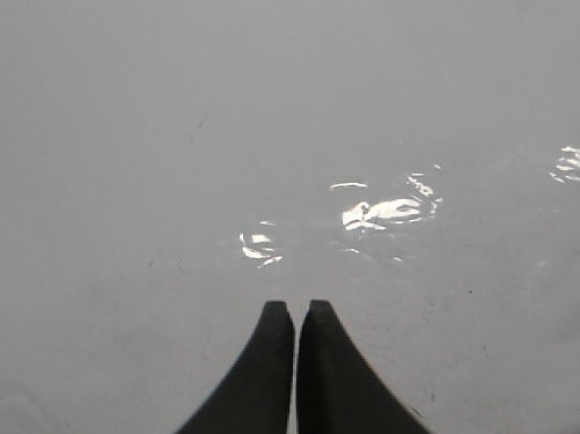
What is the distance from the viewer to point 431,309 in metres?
0.287

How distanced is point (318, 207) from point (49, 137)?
0.445 feet

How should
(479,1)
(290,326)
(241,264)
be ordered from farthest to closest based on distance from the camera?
(479,1), (241,264), (290,326)

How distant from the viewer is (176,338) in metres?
0.276

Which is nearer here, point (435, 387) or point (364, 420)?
point (364, 420)

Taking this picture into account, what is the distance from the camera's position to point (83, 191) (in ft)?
0.909

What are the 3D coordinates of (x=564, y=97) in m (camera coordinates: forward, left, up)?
(0.304, -0.147, 0.064)

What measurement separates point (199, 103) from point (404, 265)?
0.431ft

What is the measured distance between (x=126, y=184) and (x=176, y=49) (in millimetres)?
73

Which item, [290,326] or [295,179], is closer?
[290,326]

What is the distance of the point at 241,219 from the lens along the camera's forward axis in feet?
0.928

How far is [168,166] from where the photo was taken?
28.2cm

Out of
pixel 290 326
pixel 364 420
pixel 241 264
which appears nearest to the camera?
pixel 364 420

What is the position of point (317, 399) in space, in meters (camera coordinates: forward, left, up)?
(0.084, -0.004, -0.026)

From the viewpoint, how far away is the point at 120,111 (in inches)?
11.08

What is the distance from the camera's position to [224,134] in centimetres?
28.5

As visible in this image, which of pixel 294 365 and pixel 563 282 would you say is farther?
pixel 563 282

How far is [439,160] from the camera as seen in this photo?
294 millimetres

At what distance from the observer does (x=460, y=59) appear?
30.0 centimetres

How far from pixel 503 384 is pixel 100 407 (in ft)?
0.633

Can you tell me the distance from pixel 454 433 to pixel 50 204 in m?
0.223

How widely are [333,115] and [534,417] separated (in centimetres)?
18.0

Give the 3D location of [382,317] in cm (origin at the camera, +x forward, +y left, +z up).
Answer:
(28.5, -4.6, -4.9)
